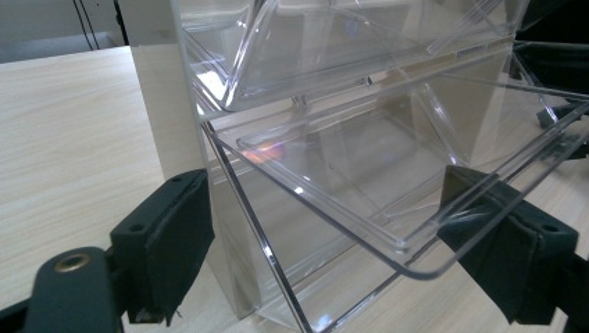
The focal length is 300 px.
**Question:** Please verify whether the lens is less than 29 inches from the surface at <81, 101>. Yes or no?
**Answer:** yes

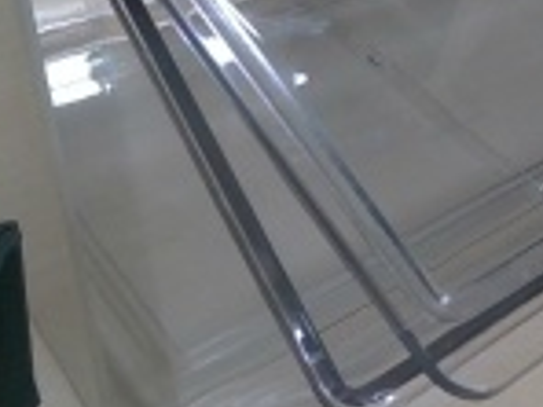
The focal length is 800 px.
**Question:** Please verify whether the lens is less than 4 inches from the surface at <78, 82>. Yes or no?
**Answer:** no

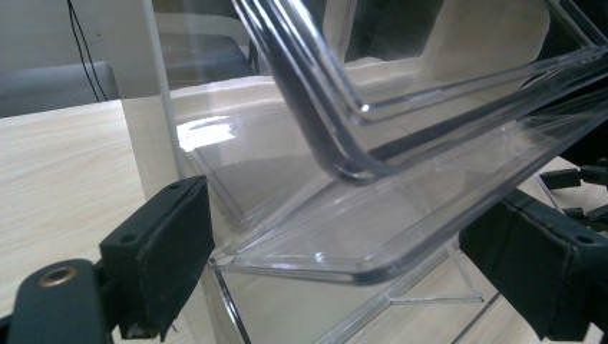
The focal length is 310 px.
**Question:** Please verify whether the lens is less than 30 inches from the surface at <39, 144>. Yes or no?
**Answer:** yes

